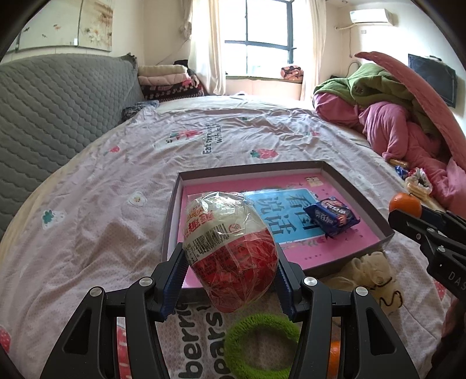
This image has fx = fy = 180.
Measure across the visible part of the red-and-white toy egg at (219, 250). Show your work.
Real size ~ 4.8 cm
Edges: (191, 267), (264, 224)
Apparent size = sqrt((264 - 191)**2 + (267 - 224)**2) = 85 px
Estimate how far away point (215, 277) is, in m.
0.085
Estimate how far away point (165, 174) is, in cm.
35.5
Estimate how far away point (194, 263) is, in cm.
9.2
